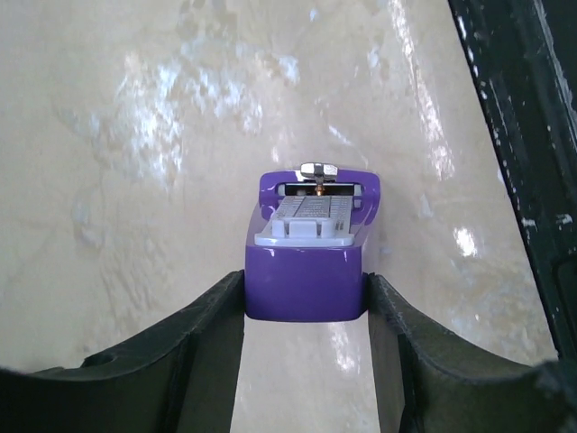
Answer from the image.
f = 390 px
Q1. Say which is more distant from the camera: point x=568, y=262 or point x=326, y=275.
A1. point x=568, y=262

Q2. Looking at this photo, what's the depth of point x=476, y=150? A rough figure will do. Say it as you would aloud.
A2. thirty-one centimetres

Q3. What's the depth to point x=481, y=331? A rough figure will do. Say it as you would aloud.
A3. thirty-one centimetres

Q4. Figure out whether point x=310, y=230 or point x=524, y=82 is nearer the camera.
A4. point x=310, y=230

